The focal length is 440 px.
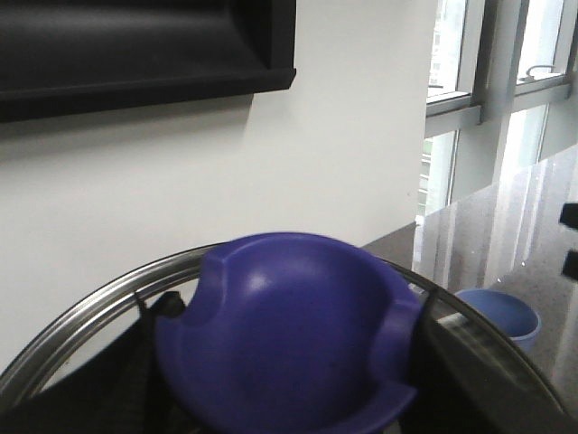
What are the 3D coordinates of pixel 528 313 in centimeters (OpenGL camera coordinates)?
(24.2, -11.6, -45.5)

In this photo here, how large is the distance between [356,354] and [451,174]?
1.796m

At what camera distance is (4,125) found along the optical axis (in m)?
0.376

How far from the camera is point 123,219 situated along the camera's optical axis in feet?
1.525

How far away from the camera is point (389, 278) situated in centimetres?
11.2

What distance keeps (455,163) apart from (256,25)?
1.470 m

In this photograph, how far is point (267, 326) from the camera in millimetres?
110

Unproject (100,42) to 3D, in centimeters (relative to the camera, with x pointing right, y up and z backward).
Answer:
(-16.0, 13.2, -38.0)

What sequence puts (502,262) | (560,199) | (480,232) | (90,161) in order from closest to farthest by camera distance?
1. (90,161)
2. (502,262)
3. (480,232)
4. (560,199)

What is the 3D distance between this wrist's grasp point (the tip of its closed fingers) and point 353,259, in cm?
2.5

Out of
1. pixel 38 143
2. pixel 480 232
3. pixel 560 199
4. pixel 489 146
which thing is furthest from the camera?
pixel 489 146

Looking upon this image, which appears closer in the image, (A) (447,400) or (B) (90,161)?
(A) (447,400)

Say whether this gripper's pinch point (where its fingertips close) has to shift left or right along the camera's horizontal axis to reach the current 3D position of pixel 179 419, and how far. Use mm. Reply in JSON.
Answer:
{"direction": "left", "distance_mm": 23}

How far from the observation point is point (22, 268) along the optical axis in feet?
1.355

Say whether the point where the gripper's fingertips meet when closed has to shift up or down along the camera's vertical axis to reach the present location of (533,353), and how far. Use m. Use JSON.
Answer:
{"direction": "down", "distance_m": 0.150}

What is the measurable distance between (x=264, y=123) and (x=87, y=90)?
0.245m

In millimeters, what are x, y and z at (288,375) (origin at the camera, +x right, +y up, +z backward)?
(0, -40, -101)

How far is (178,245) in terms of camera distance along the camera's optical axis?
518 millimetres

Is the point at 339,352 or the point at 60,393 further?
the point at 339,352

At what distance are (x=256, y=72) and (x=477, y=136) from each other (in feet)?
4.708

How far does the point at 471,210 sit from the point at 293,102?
0.520 m

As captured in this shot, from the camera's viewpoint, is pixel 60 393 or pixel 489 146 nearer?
pixel 60 393

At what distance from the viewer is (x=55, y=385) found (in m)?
0.070

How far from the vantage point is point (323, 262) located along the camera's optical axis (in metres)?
0.123

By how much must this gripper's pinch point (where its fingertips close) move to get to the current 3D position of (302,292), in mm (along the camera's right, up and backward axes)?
(4, 8, -2)

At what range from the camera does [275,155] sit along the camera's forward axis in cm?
58.6

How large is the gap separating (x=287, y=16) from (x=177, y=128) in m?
0.165
